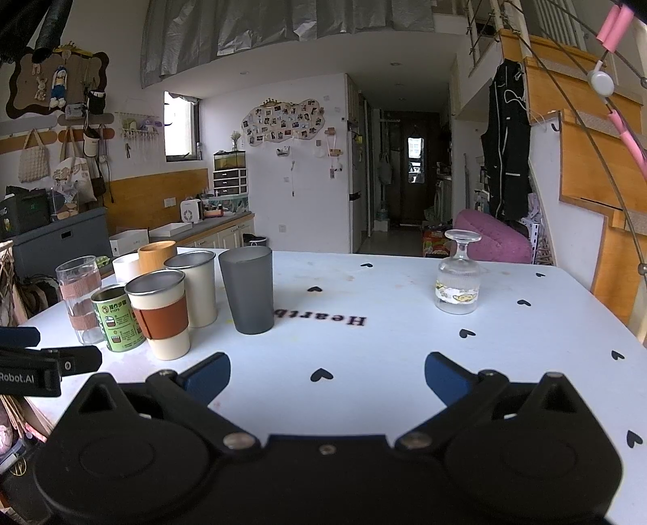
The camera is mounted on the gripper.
> depth from camera for point [451, 492]
Options: 0.04 m | 0.06 m | 0.01 m | 0.02 m
0.04 m
> What's the depth to point [423, 127]?
Options: 1.84 m | 3.94 m
3.94 m
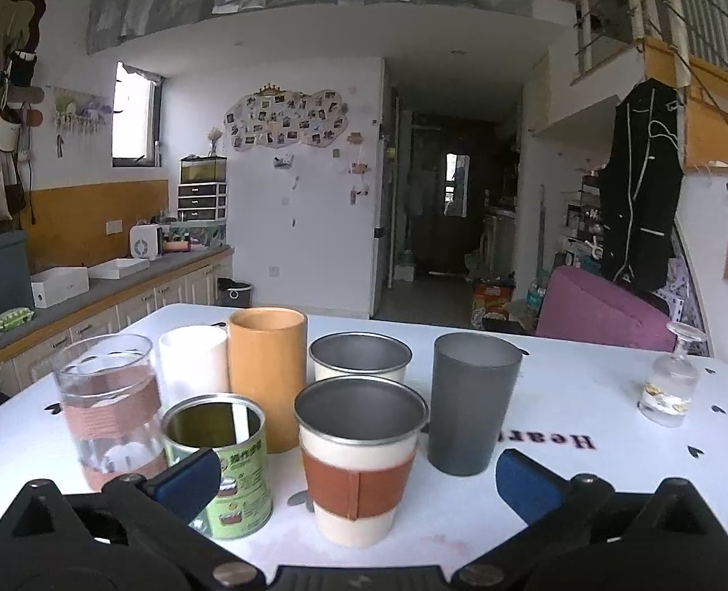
> depth from camera for point [411, 320]
Options: 11.05 m | 5.87 m | 20.80 m | 3.11 m
3.11 m
> What's the depth to point [117, 366]?
Options: 0.48 m | 0.23 m
0.23 m
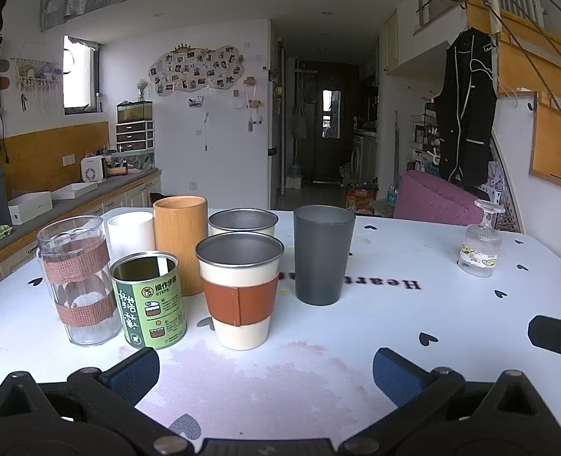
> depth from camera for point [339, 65]
Options: 2.37 m | 7.30 m | 4.16 m | 1.35 m
4.16 m
> What's the depth to point [273, 335]?
Options: 0.10 m | 0.18 m | 0.34 m | 0.05 m
0.34 m
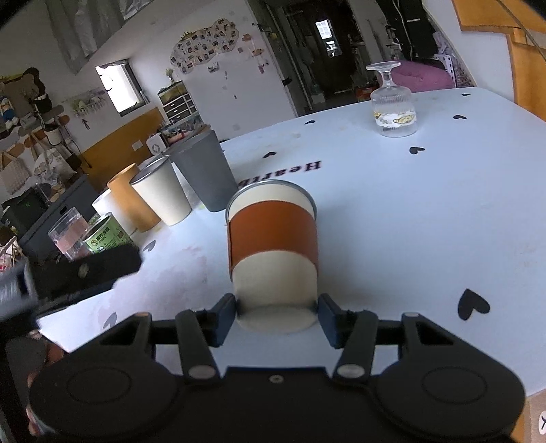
> depth from camera for point [491, 294]
Options: 0.13 m | 0.07 m | 0.02 m | 0.03 m
0.13 m
> What's the depth to point [194, 176]?
Options: 0.34 m | 0.18 m
0.34 m
